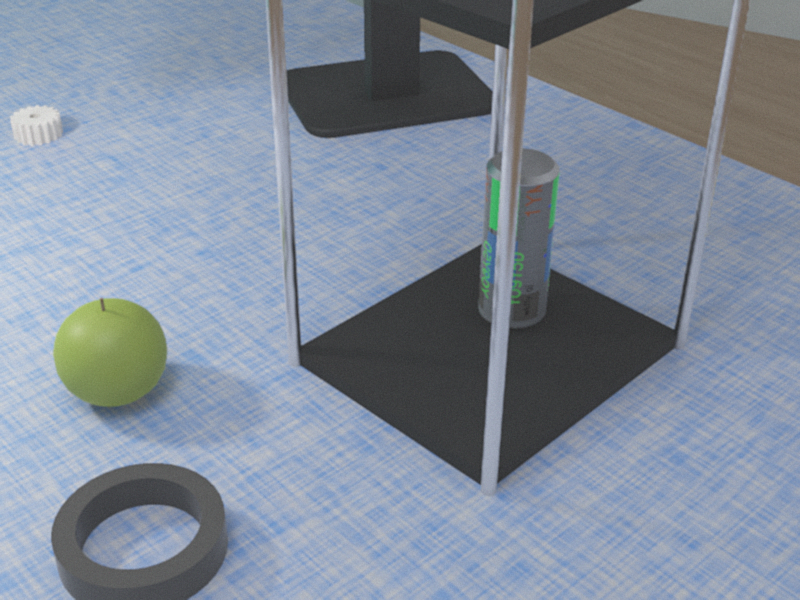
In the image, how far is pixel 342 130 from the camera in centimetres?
116.2

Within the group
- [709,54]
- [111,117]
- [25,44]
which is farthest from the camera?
[709,54]

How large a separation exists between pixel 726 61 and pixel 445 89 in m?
0.54

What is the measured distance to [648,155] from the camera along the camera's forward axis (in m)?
1.14

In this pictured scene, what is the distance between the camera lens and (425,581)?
679 mm

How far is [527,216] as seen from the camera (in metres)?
0.81

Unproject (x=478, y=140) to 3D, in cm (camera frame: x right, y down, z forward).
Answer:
(8.2, -16.6, 116.4)

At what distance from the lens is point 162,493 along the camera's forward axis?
2.374ft

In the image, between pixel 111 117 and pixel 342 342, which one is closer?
pixel 342 342

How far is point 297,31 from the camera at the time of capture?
55.47 inches

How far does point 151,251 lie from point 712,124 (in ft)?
1.61

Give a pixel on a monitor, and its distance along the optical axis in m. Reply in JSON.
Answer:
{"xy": [386, 83], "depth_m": 1.211}

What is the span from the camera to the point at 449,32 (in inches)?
135.71

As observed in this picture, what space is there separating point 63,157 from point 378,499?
0.58 meters

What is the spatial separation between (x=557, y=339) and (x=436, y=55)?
0.57 meters

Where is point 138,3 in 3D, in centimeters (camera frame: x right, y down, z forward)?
(-34.7, -39.4, 148.7)

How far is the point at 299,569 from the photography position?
68.6cm

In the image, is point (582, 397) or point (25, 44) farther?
point (25, 44)
